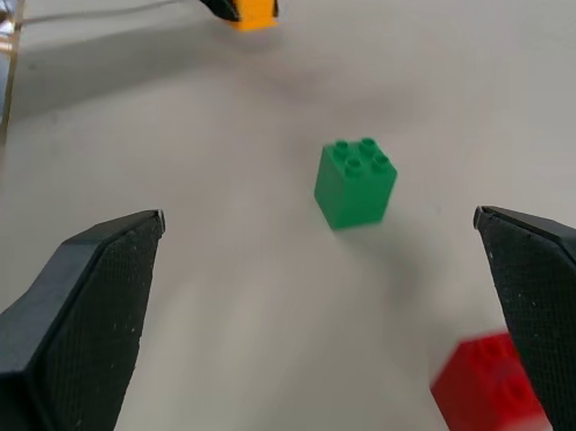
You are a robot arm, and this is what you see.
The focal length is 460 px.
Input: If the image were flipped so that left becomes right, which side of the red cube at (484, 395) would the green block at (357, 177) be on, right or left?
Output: right
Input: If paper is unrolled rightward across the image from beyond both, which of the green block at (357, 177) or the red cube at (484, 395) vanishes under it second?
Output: the red cube
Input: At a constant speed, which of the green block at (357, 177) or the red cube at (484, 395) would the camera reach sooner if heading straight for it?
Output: the red cube
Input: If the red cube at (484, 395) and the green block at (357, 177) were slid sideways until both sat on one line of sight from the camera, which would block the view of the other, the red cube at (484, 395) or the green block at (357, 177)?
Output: the red cube
